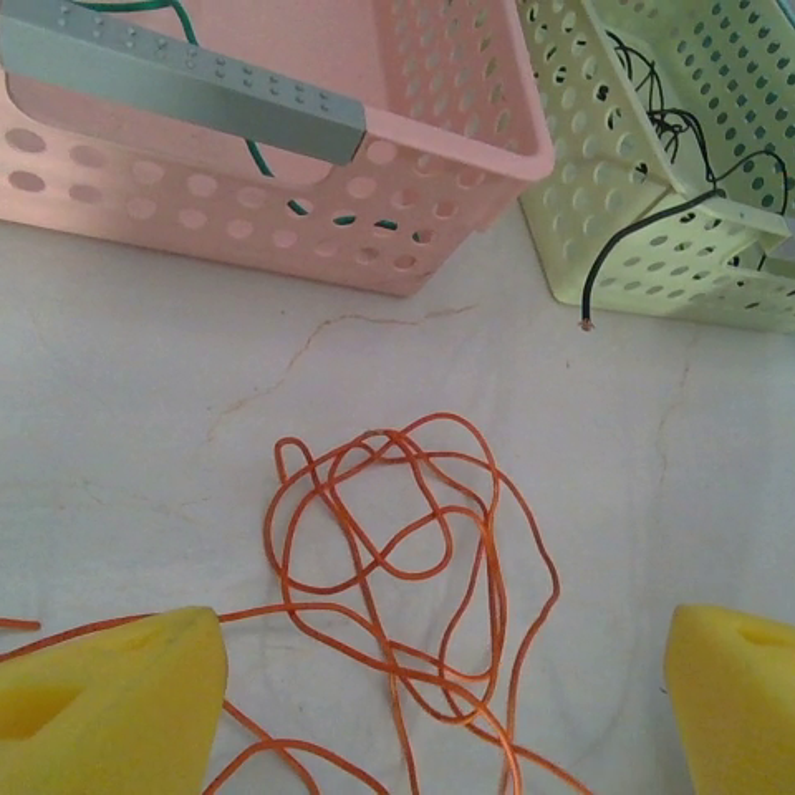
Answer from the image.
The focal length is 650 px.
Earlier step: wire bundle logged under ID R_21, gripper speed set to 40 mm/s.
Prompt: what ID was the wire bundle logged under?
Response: R_21

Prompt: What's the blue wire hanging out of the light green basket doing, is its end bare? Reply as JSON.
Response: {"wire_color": "black", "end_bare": true, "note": "the wire hanging out of the light green basket is black, not blue"}

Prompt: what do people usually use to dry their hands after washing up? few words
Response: A towel

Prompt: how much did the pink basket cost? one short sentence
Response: The photo can't tell me what the pink basket cost.

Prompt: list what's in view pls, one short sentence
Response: A pink basket with a grey handle, a light green basket, orange, black and green wires, a pale surface and two yellow gripper fingers.

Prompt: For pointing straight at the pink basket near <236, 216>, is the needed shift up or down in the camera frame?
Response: up

